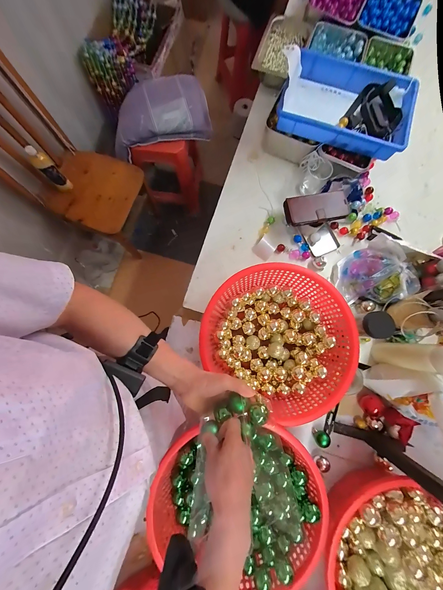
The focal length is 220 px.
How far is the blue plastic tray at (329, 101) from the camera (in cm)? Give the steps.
Opposite edges: (284, 89), (412, 123)
True span ≈ 39.4 cm
Span in the image = √((412 − 284)² + (123 − 89)²) = 132 px
Distance = focal length × true span / span in the image = 220 × 39.4 / 132 = 65.7 cm
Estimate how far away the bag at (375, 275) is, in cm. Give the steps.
Opposite edges: (336, 288), (403, 249)
True span ≈ 22.6 cm
Span in the image = √((403 − 336)² + (288 − 249)²) = 78 px
Distance = focal length × true span / span in the image = 220 × 22.6 / 78 = 63.7 cm
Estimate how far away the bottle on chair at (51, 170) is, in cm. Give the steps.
Opposite edges: (26, 145), (68, 190)
True span ≈ 26.0 cm
Span in the image = √((68 − 26)² + (190 − 145)²) = 62 px
Distance = focal length × true span / span in the image = 220 × 26.0 / 62 = 92.3 cm
